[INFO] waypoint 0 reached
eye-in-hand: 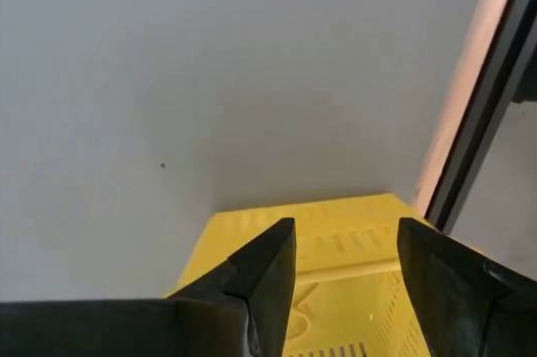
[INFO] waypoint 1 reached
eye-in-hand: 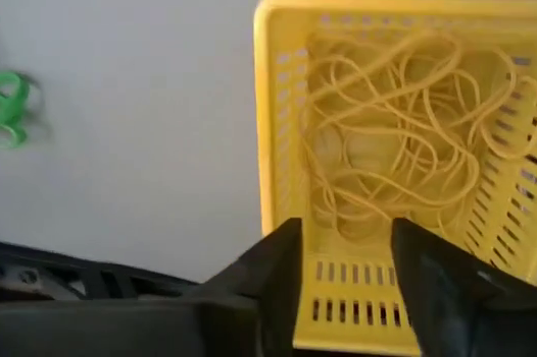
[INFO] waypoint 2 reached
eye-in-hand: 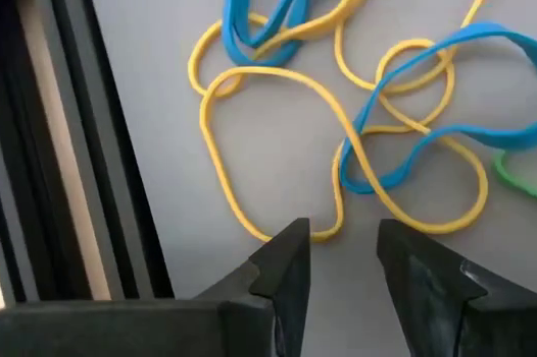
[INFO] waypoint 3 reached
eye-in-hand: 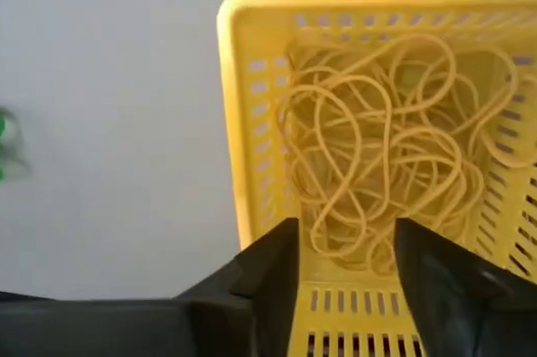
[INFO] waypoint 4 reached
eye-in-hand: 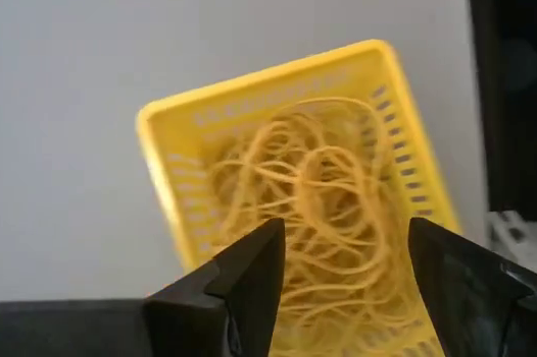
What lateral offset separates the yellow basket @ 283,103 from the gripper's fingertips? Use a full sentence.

Lining my fingers up with the yellow basket @ 283,103 takes a sideways move of 2.7cm left.

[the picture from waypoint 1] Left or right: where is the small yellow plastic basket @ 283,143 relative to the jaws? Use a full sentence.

To line up with the small yellow plastic basket @ 283,143, the gripper must shift left.

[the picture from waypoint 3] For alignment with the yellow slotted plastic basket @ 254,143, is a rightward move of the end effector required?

No.

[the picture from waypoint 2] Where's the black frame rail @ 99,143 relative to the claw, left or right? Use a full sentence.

Horizontally, the black frame rail @ 99,143 is offset from the gripper to the left.

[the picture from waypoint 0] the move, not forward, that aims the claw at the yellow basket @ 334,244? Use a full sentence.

The gripper is lined up with the yellow basket @ 334,244 once it moves 0.3cm left and 1.2cm down.

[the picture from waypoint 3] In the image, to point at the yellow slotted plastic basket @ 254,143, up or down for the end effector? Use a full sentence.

Judging by the wrist camera, the tool tip reaches alignment with the yellow slotted plastic basket @ 254,143 by moving up.

